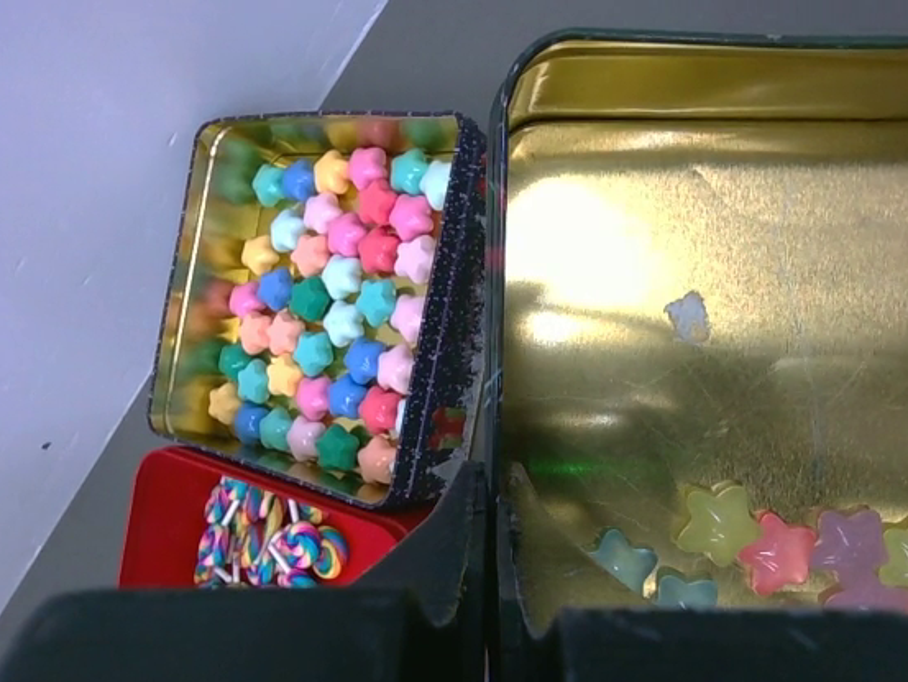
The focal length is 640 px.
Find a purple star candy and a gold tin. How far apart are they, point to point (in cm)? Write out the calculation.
Purple star candy: pixel (851, 549), depth ~ 17.2 cm
Gold tin: pixel (815, 189), depth ~ 17.4 cm
Difference in the image plane ~ 9.8 cm
Depth difference = 17.4 - 17.2 = 0.2 cm
Straight-line distance = sqrt(difference in the image plane**2 + depth difference**2) = sqrt(9.8**2 + 0.2**2) = 9.8 cm
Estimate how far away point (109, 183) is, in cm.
33.1
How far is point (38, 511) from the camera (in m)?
0.459
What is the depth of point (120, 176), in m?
0.332
